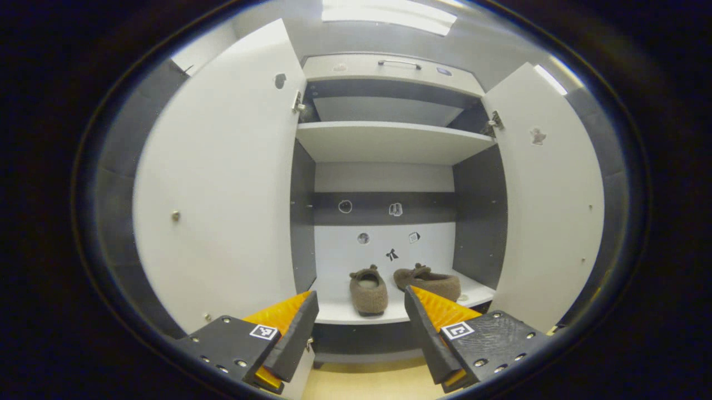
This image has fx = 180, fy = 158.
From the camera's point of view, is the point at (245,276) or the shoe cabinet at (389,141) farther away?
1: the point at (245,276) 2: the shoe cabinet at (389,141)
2: the shoe cabinet at (389,141)
What's the distance to the point at (286,309) from the camera position?
1: 49 mm 2: 210 mm 3: 102 mm 4: 24 mm
3: 102 mm
Who is nearer to the camera, the point at (360,304) or the point at (332,264)?
1: the point at (360,304) 2: the point at (332,264)
1: the point at (360,304)
